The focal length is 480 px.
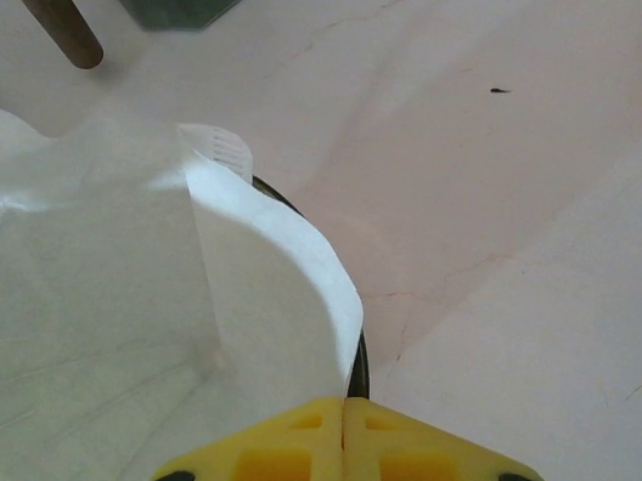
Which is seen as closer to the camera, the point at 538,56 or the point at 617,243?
the point at 617,243

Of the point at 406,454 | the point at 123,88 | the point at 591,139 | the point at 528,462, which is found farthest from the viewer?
the point at 123,88

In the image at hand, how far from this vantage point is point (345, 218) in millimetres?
269

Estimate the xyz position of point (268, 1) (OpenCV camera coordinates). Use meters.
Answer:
(-0.032, -0.146, 0.295)

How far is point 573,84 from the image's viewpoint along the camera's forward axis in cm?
27.3

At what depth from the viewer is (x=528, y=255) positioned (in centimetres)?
25.9

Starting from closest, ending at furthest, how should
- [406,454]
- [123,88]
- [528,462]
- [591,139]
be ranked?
[406,454], [528,462], [591,139], [123,88]

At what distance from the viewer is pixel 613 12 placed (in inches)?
10.96

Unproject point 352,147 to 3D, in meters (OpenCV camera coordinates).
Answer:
(0.018, -0.053, 0.276)

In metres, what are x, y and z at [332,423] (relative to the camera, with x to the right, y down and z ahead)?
(0.002, 0.030, 0.077)

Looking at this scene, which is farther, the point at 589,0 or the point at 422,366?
the point at 589,0

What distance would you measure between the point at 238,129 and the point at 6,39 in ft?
0.522

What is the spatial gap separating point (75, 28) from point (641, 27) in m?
0.315

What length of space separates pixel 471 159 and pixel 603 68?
0.097 metres

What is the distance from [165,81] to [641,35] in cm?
28.3

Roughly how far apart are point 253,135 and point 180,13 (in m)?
0.082

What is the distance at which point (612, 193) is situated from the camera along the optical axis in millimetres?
261

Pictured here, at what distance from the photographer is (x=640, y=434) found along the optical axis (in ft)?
0.782

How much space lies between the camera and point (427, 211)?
267 millimetres

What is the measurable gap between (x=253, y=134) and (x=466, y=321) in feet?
0.527

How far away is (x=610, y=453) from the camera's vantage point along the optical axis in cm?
23.8

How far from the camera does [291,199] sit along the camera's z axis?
0.899 feet
